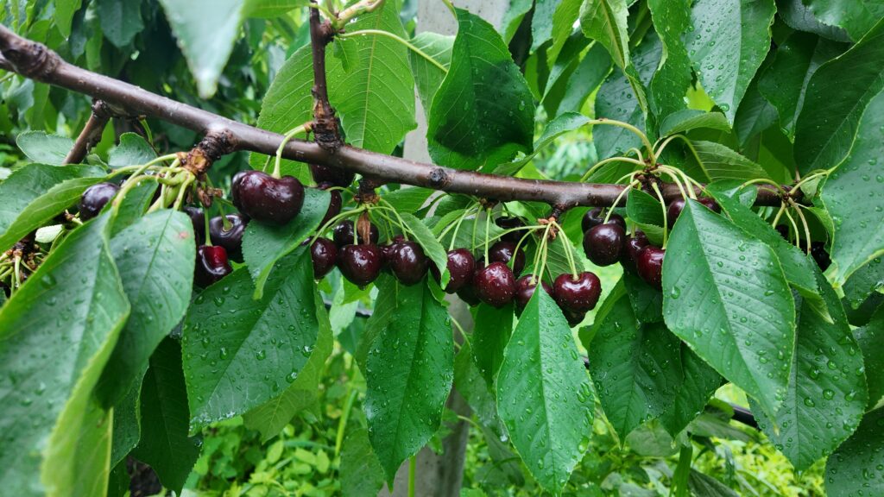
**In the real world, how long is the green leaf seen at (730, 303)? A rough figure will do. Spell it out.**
Eleven centimetres.

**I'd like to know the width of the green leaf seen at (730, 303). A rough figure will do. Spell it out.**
Six centimetres.

